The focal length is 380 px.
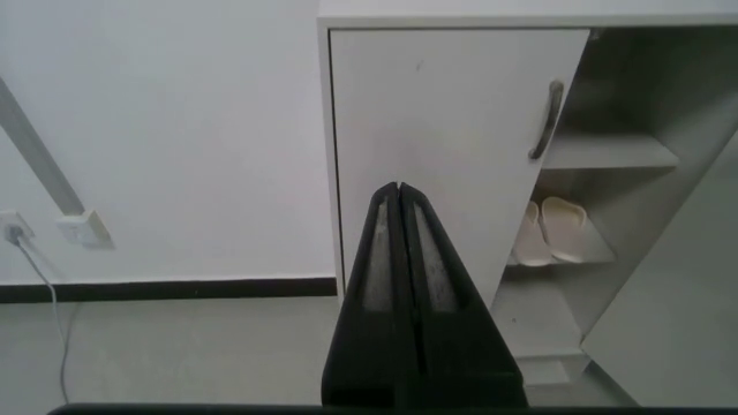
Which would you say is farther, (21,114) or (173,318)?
(173,318)

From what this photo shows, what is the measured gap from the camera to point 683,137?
1.620 feet

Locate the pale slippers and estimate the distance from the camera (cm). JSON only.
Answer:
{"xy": [558, 228], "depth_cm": 65.9}

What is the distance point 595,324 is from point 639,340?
0.072 meters

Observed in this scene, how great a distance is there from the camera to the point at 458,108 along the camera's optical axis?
360 millimetres

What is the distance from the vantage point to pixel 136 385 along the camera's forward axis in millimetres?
796

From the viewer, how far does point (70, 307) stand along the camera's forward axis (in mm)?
928

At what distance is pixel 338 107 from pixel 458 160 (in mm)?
140

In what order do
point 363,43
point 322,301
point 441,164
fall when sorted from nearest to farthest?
point 363,43 < point 441,164 < point 322,301

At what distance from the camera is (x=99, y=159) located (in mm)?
680

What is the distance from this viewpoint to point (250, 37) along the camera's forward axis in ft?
1.820

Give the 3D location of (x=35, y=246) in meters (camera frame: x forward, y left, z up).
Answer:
(0.817, 0.724, -0.074)

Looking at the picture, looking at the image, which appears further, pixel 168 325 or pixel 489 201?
pixel 168 325

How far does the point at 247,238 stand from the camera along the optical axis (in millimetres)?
820

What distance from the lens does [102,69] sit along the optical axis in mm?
577

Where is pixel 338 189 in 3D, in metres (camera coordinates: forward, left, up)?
(0.412, 0.032, 0.024)

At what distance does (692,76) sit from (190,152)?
762 millimetres

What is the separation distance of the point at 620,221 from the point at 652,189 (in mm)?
83
